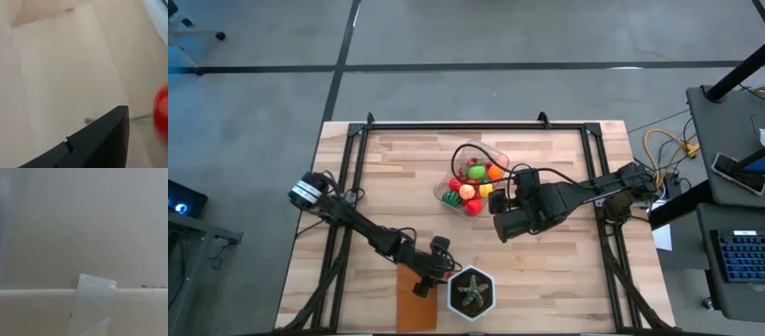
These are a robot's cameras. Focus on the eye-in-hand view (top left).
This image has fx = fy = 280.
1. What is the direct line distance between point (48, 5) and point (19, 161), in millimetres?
About 81mm, straight-line.
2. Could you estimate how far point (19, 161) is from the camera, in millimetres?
Depth: 130mm.
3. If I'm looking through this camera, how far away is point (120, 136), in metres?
Maybe 0.091m.
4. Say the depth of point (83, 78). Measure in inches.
That's 5.4in.
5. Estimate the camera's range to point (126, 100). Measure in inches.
5.0in.
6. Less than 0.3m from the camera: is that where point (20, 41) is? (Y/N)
Y
